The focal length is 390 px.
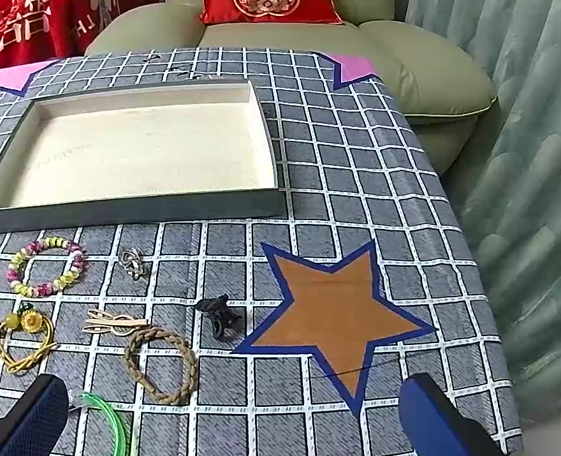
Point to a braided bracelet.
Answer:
[161,364]

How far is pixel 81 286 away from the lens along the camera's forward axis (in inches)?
11.43

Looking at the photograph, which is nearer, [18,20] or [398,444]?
[398,444]

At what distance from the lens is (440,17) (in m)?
1.084

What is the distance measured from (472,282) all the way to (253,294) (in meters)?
0.210

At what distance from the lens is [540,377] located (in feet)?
2.227

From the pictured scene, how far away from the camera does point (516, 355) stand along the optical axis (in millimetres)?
763

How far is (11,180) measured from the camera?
0.358 m

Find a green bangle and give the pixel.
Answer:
[96, 447]

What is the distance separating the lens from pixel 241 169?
40.4 cm

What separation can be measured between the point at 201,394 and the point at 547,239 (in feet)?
2.489

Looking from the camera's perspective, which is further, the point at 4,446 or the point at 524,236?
the point at 524,236

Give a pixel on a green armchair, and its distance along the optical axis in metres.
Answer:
(329, 37), 0.968 metres

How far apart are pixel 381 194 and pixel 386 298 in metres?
0.133

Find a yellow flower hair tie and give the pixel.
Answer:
(26, 338)

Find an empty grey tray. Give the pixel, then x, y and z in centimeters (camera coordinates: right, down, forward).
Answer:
(128,215), at (-13.5, -1.2, 33.3)

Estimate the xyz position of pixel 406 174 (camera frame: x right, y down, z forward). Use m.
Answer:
(0.146, -0.063, 0.436)

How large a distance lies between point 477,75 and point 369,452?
927 mm

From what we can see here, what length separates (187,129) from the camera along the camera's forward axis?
444 millimetres

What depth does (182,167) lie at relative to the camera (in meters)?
0.396

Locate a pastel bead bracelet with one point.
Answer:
(46, 266)

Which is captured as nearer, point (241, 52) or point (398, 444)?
point (398, 444)

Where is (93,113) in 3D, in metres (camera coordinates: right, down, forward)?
(-0.239, -0.155, 0.457)
